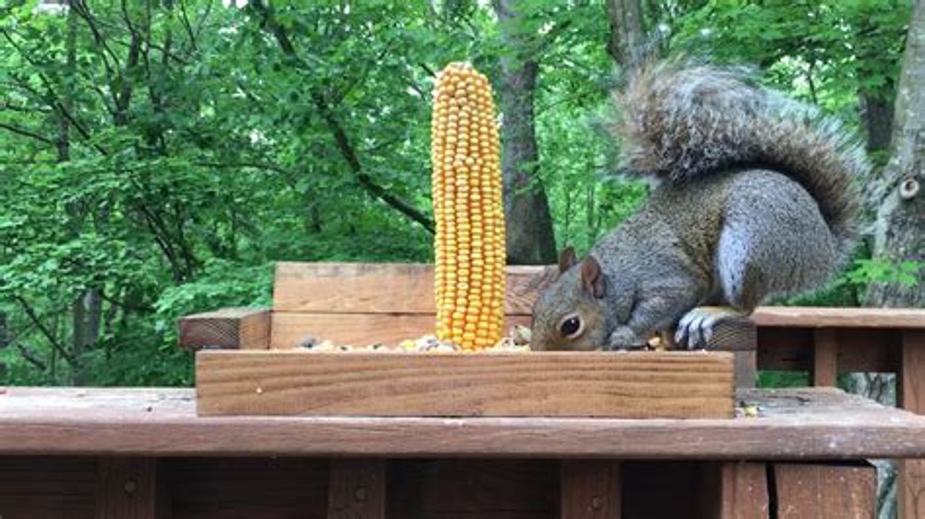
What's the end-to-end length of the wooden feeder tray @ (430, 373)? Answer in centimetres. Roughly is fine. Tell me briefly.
Approximately 31 centimeters.
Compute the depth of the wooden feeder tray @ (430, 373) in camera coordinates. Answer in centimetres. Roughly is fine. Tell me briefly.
Estimated at 85 centimeters.
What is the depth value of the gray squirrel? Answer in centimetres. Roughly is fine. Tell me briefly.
112 centimeters, roughly.
